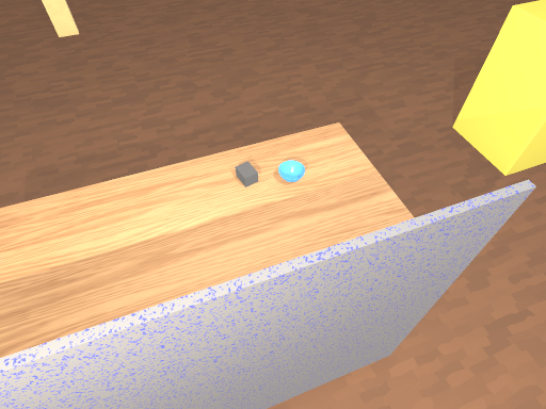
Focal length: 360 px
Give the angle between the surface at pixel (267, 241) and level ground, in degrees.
0
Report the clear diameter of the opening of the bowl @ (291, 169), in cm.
8.3
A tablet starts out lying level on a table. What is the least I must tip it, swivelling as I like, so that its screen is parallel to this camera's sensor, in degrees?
39
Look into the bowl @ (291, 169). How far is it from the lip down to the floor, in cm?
3.5
